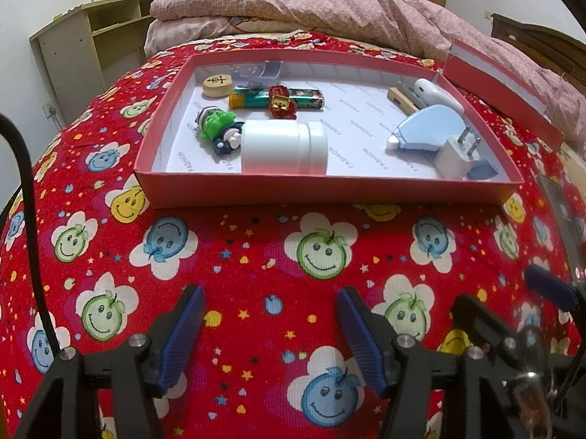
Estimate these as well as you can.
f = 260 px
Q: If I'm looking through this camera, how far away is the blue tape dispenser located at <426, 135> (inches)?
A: 6.3
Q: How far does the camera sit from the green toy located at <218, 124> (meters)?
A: 0.161
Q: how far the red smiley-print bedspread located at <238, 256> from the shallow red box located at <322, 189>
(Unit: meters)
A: 0.055
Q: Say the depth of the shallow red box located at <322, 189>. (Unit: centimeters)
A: 12.7
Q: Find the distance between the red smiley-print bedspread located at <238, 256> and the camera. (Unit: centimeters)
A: 13.1
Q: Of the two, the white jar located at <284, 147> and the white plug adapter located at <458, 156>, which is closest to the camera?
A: white jar
